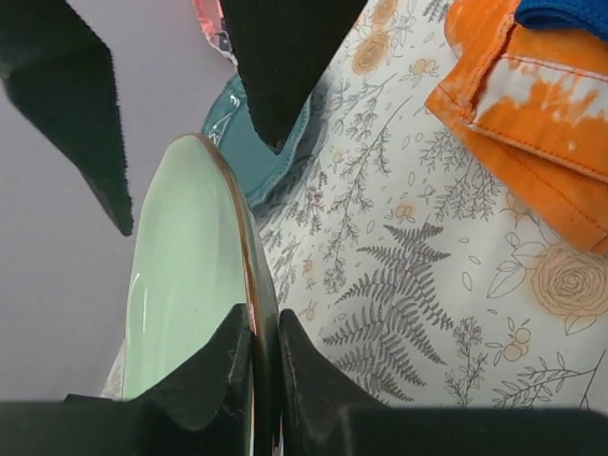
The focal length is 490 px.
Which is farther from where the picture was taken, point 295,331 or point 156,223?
point 156,223

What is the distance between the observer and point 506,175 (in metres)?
0.27

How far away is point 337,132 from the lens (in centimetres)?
43.0

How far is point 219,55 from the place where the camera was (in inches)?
24.63

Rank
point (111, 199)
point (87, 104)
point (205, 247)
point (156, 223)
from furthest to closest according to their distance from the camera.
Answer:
point (156, 223) → point (205, 247) → point (111, 199) → point (87, 104)

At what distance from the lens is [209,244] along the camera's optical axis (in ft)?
0.64

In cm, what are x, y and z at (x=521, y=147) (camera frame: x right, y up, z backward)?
(10.5, 3.9, -24.7)

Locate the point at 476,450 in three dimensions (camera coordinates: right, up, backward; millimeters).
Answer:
(11, -14, -31)

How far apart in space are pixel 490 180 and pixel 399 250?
2.87 inches

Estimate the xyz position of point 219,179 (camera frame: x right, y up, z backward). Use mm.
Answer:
(-29, 17, -168)

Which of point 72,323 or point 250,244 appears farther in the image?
point 72,323

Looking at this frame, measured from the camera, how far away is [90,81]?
102 millimetres

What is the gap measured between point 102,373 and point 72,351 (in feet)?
0.18

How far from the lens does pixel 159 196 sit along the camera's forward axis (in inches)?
9.13

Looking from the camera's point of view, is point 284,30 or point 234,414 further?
point 284,30

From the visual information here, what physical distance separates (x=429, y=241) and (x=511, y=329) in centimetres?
7.9

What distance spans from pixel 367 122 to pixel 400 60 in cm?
5.4

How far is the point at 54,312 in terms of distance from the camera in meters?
0.59

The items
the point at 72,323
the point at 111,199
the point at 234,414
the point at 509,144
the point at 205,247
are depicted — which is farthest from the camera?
the point at 72,323

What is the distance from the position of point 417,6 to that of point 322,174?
152 millimetres

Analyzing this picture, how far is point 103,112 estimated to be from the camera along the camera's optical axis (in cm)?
11.1

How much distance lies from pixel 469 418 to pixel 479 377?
26.0 centimetres

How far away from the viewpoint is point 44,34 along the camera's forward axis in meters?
0.10
